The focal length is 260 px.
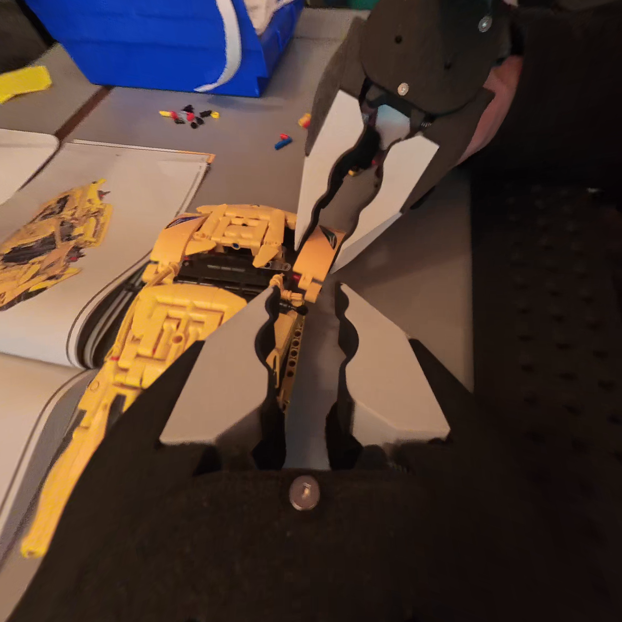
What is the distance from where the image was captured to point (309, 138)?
0.169m

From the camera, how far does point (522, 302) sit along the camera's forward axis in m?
0.197

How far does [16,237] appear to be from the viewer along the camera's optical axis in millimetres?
247

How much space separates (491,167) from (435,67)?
15.4cm

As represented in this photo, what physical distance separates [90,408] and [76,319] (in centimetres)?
7.4

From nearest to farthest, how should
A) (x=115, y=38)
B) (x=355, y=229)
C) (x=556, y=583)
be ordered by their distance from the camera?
(x=556, y=583) → (x=355, y=229) → (x=115, y=38)

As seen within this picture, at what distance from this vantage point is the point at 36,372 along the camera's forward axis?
0.638 feet

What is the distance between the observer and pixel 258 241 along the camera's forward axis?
0.203 metres

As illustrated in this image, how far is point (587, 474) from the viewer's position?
15.0cm

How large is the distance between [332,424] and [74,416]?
7.49 inches

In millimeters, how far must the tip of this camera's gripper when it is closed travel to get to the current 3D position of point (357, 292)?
87

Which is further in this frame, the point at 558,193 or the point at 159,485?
the point at 558,193

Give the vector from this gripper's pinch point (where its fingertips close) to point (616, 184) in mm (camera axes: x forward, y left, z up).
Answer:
(78, -271, 97)

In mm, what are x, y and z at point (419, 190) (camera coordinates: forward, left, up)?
(162, -67, 75)

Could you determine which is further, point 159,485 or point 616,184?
point 616,184

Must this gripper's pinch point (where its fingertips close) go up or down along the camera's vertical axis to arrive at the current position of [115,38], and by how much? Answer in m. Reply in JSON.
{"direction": "up", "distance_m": 0.323}

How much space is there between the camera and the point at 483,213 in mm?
244

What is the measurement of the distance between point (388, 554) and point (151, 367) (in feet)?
0.452

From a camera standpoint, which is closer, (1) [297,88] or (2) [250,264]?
(2) [250,264]

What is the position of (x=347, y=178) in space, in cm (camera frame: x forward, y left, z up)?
(28.6, -4.0, 14.6)

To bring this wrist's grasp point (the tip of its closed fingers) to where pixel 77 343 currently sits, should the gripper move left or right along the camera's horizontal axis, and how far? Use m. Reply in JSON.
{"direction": "left", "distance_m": 0.173}

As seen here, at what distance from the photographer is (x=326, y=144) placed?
0.167 meters

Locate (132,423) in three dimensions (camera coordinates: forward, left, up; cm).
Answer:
(6.6, 4.5, -2.8)

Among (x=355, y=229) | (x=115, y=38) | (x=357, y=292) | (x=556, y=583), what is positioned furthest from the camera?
(x=115, y=38)

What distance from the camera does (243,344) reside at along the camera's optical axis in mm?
91

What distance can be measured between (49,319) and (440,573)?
0.849 feet

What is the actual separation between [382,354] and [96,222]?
0.321 meters
